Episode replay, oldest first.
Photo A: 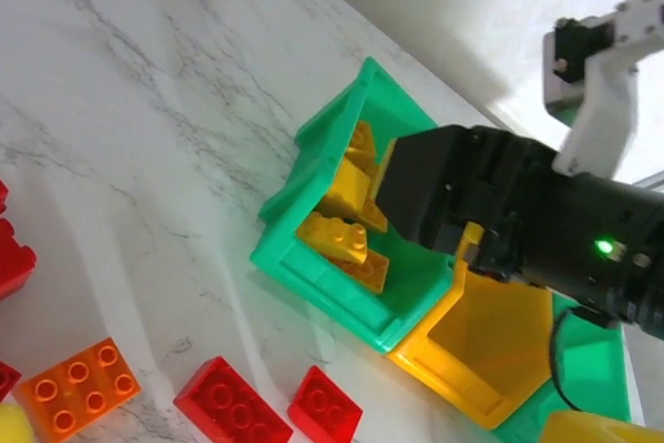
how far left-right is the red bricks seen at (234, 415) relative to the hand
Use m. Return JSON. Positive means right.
{"right_m": -0.028}
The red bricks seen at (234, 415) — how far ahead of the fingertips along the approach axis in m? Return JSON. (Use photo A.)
{"estimate_m": 0.136}
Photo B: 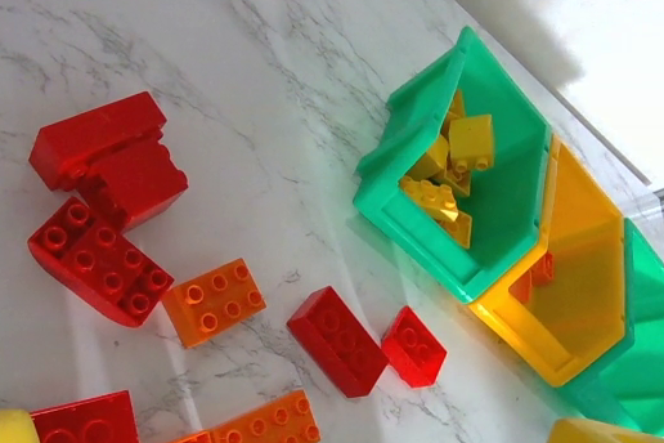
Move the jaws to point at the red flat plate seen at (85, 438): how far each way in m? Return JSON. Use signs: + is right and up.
{"right_m": -0.084, "up_m": -0.090}
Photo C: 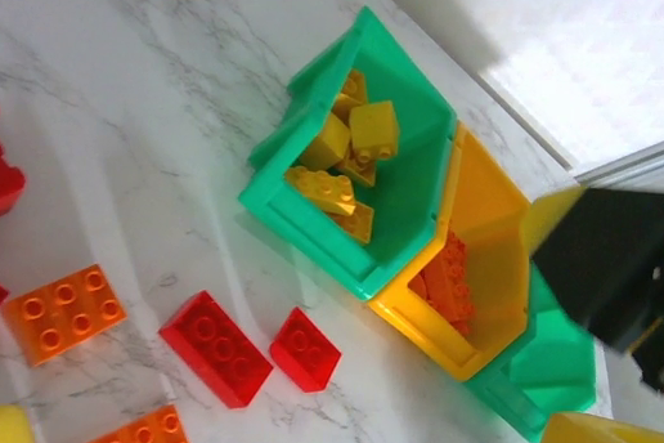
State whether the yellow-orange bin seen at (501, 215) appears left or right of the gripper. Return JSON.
{"estimate": "right"}
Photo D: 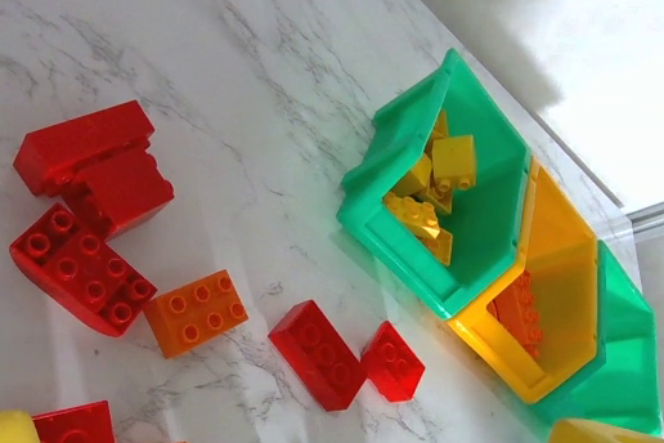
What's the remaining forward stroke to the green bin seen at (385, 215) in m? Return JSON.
{"estimate_m": 0.255}
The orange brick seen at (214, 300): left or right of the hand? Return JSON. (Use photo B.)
{"estimate": "left"}
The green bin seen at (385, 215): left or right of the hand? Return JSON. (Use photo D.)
{"estimate": "right"}
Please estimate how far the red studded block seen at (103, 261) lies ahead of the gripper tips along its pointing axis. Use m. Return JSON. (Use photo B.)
{"estimate_m": 0.141}
